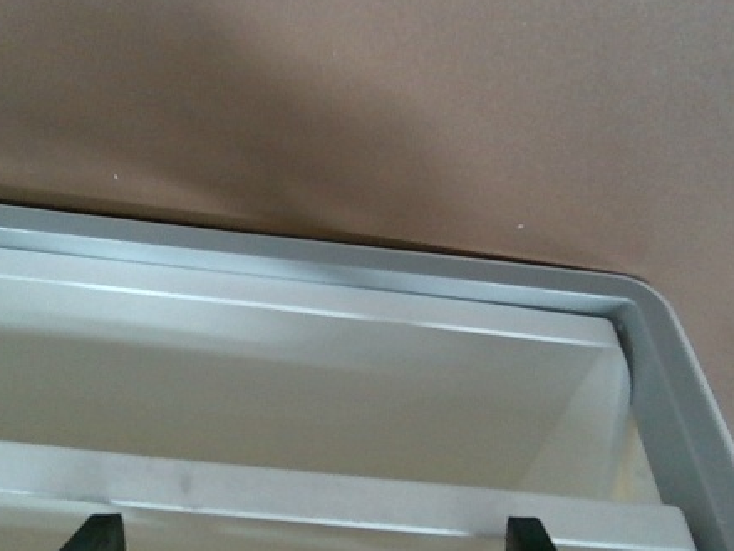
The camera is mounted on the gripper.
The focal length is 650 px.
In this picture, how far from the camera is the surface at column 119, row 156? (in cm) It's roughly 19 cm from the lens.
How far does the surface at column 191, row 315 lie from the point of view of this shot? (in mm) Its depth is about 197 mm.
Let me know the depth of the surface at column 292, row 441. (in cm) Approximately 24 cm.
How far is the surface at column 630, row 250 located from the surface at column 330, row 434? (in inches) About 5 in.
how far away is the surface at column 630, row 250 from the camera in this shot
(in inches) That's 8 in.
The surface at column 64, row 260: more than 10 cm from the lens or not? yes
